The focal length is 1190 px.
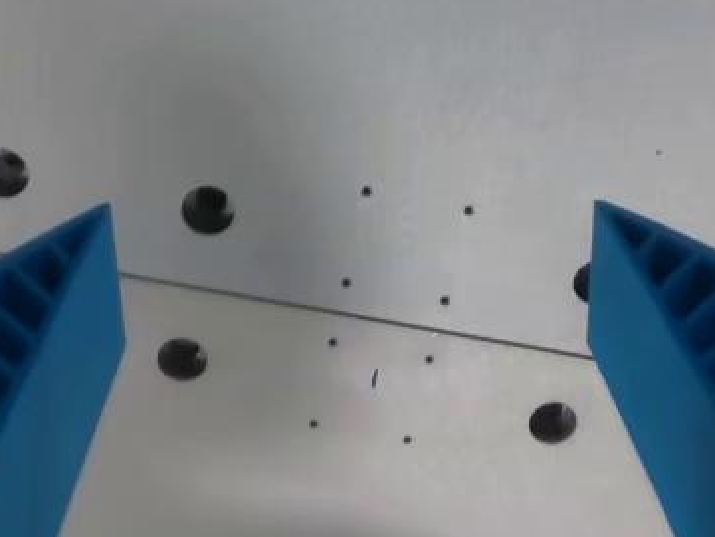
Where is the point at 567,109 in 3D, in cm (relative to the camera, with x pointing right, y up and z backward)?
(7.0, 5.3, -39.6)

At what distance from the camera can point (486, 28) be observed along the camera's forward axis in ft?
1.254

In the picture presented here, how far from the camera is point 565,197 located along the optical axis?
16.16 inches

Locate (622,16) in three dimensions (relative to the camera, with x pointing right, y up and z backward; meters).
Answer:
(0.085, 0.081, -0.381)

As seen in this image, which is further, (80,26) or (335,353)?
(335,353)

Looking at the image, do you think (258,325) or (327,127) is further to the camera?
(258,325)

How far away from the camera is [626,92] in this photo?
1.288 ft

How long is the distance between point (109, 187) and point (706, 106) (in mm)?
202

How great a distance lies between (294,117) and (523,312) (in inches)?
4.35

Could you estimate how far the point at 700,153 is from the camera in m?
0.403

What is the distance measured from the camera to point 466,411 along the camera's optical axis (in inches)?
17.76

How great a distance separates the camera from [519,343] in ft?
1.441

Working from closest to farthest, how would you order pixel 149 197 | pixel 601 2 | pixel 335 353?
1. pixel 601 2
2. pixel 149 197
3. pixel 335 353

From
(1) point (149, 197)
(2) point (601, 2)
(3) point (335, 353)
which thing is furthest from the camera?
(3) point (335, 353)

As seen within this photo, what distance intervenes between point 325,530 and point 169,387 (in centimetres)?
8.8

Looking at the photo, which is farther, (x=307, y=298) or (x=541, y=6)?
(x=307, y=298)

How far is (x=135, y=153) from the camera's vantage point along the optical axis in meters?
0.403

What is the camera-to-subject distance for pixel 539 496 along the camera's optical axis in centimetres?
46.9

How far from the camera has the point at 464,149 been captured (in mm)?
402

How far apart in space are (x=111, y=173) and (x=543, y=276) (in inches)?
6.10

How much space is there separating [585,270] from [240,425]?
0.141m

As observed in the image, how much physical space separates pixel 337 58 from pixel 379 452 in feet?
0.516

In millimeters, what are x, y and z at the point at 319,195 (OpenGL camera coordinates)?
(-13, 25, -410)
